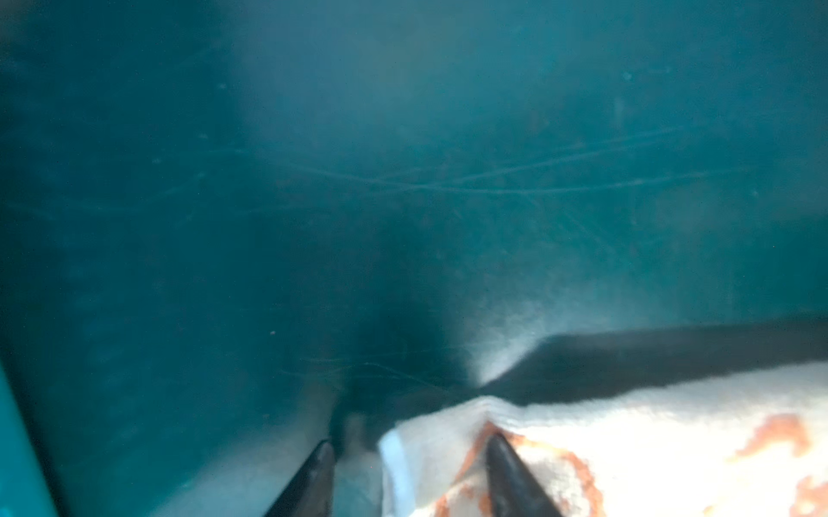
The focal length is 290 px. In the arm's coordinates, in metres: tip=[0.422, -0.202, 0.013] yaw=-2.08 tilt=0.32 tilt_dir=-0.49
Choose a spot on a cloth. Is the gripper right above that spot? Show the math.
Cloth: at (714, 447)
Going straight down, the gripper lands at: (406, 449)
Offset right in the picture ≈ 0.093 m
Offset up in the picture ≈ 0.005 m
Picture right, in the arm's axes = (cos(yaw), sin(yaw)) = (cos(-2.08), sin(-2.08)) = (-0.487, -0.873)
Picture up, in the arm's axes = (-sin(yaw), cos(yaw)) = (0.873, -0.487)
Move = offset right × picture right + offset up × picture up = 0.093 × (-0.487, -0.873) + 0.005 × (0.873, -0.487) = (-0.041, -0.084) m
Goal = tip + move = (0.422, -0.202) + (-0.041, -0.084) = (0.381, -0.286) m
Distance to move = √((-0.041)² + (-0.084)²) = 0.093 m
Lined up (within 0.02 m)? 0.093 ≥ 0.02, so no
